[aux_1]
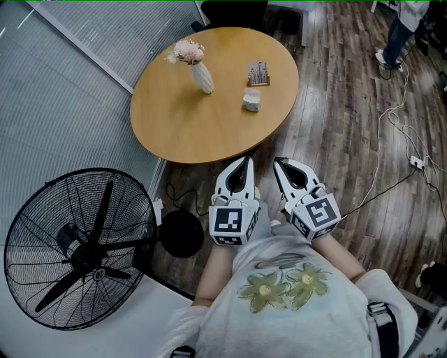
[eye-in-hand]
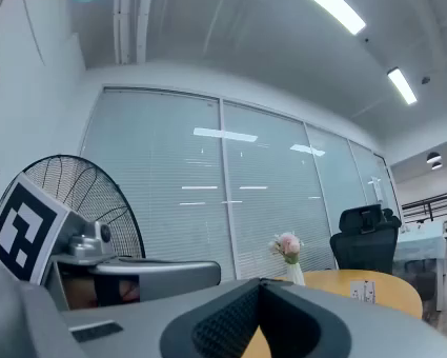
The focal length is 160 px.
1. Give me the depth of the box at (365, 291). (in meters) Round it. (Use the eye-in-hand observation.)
0.3 m
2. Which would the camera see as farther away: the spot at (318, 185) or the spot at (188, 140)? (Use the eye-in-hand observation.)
The spot at (318, 185)
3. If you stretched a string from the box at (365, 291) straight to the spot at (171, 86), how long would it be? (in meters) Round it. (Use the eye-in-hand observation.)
1.9 m
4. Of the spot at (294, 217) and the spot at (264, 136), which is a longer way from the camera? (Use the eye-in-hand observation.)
The spot at (264, 136)
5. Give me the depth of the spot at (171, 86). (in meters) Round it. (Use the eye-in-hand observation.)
1.4 m
